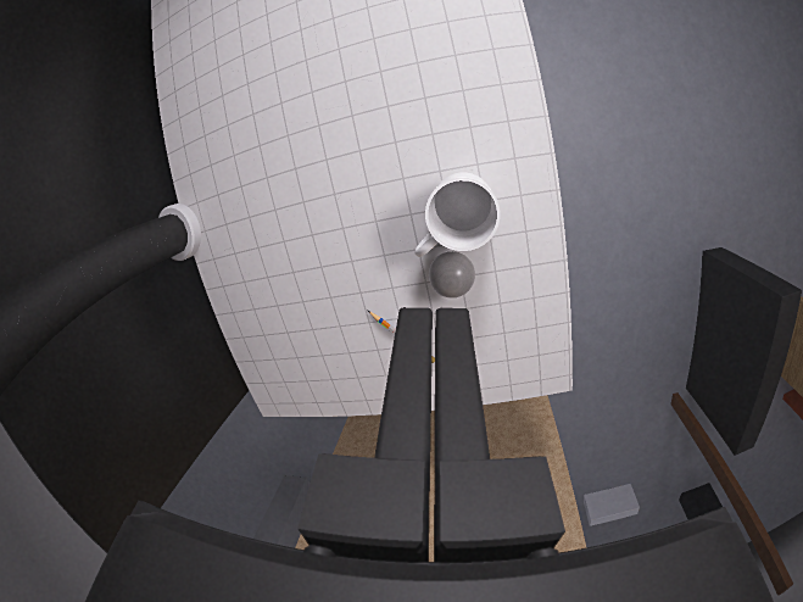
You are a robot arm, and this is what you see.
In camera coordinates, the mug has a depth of 17in.
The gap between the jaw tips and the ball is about 11in.
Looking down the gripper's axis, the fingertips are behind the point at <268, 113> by 14in.
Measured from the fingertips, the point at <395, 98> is 14in away.
